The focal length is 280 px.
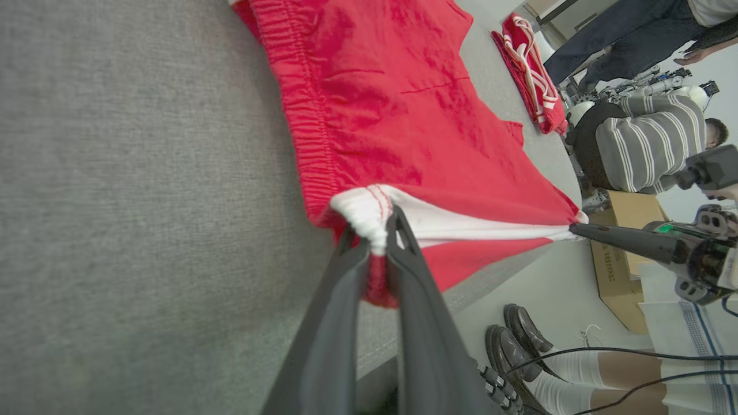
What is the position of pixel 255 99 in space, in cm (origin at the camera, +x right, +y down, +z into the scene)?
(-6.0, -4.9, 14.3)

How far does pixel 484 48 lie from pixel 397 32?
0.24 m

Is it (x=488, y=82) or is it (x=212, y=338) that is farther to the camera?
(x=488, y=82)

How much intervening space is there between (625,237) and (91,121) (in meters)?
0.36

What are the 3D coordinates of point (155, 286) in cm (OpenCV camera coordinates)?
(-8.2, 3.4, 10.3)

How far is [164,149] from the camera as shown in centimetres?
11.3

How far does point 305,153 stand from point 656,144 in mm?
1458

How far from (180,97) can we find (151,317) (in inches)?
3.59

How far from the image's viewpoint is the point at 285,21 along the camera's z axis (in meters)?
0.14

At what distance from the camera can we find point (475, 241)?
0.16 meters

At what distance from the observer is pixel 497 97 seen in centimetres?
37.9

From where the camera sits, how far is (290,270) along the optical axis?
136mm

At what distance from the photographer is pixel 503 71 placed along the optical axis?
430mm

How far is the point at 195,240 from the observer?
11.4 centimetres

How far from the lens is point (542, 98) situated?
0.43 metres

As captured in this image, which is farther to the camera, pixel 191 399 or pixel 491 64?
pixel 491 64

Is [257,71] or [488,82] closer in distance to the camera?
[257,71]
